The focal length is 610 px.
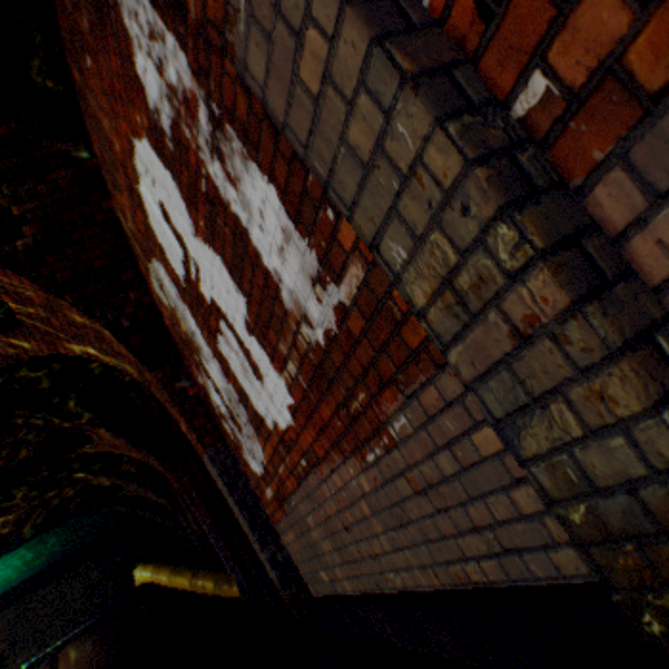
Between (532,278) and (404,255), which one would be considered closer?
(532,278)

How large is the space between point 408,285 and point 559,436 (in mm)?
433

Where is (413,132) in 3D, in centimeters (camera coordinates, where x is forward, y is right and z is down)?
(103, 14, -35)

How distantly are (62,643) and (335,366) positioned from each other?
42.0 ft

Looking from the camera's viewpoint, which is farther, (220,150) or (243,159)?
(220,150)

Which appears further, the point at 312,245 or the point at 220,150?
the point at 220,150

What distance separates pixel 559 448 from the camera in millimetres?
1090

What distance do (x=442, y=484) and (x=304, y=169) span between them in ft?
3.71

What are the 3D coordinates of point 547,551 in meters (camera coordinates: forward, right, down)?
(1.66, 0.59, 0.59)

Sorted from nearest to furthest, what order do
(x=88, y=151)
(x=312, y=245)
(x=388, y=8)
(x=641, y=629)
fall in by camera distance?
1. (x=388, y=8)
2. (x=641, y=629)
3. (x=312, y=245)
4. (x=88, y=151)

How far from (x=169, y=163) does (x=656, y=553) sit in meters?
2.95

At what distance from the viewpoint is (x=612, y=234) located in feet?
2.88

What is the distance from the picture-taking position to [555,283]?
91 cm

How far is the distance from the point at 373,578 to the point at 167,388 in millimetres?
3003

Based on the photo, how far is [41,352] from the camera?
6929 millimetres

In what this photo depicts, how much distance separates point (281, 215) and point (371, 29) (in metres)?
1.25

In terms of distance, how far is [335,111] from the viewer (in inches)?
47.8

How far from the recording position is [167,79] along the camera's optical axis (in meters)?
2.68

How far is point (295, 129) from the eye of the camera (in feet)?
4.57

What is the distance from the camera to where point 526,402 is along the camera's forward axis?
111cm

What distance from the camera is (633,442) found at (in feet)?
3.01

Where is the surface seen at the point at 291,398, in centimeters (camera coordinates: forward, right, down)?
(322, -21, 33)

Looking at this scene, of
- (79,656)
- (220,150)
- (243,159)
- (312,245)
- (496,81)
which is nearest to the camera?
(496,81)
